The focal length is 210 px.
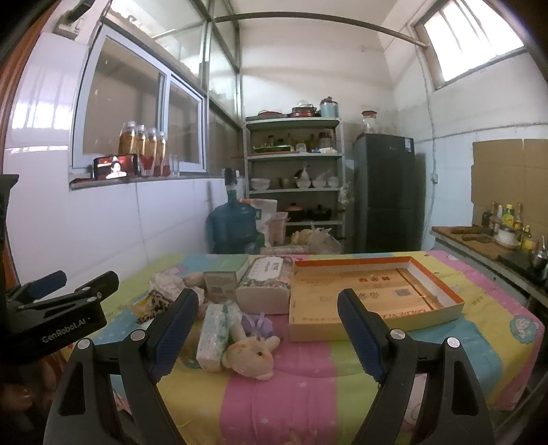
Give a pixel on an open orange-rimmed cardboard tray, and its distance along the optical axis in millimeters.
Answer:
(373, 294), 353 millimeters

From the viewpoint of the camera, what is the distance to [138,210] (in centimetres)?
57.0

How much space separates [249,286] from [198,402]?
0.632 feet

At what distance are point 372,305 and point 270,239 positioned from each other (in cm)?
131.2

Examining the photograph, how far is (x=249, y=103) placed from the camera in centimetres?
221.4

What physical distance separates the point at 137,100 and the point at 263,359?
94.1cm

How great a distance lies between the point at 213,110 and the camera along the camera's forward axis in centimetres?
149.2

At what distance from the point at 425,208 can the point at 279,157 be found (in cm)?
165.8

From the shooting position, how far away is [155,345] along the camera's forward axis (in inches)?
2.61

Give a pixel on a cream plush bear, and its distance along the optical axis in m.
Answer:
(251, 354), 0.209 m

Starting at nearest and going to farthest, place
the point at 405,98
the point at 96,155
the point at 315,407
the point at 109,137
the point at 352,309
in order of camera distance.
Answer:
the point at 352,309, the point at 315,407, the point at 96,155, the point at 109,137, the point at 405,98

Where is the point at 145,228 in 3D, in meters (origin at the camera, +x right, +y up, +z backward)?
(-0.408, 0.019, -0.608)

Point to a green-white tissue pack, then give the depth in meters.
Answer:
(215, 330), 0.218 meters

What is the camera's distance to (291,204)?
2280mm

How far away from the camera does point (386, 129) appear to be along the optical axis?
2097 millimetres

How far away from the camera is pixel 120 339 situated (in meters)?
0.248

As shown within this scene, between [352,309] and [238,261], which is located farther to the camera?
[238,261]

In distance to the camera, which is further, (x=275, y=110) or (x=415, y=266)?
(x=275, y=110)

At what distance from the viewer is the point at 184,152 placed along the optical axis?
3.555 ft

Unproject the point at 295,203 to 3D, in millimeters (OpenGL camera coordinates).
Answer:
(276, 337, -2289)
